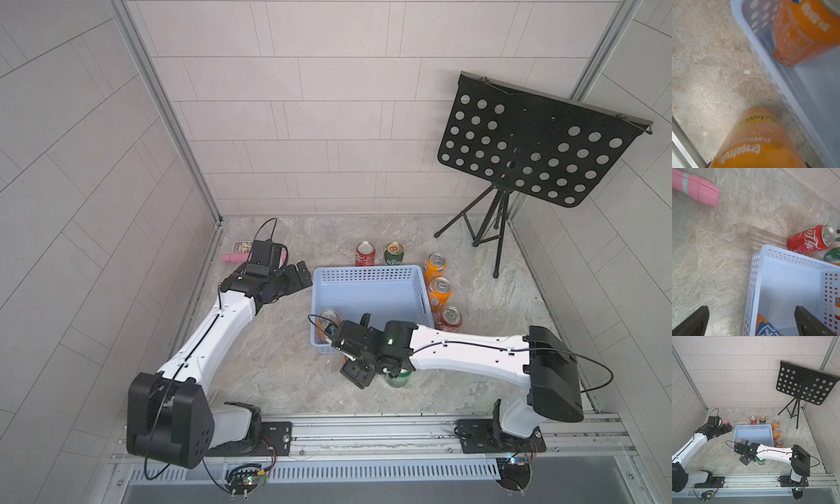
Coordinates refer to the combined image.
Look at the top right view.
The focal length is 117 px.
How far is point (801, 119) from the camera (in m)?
0.10
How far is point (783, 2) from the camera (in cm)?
8.7
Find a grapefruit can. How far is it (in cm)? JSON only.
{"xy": [753, 148], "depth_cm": 6.5}
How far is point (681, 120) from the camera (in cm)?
18.4
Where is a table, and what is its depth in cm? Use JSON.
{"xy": [695, 65], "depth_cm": 17.6}
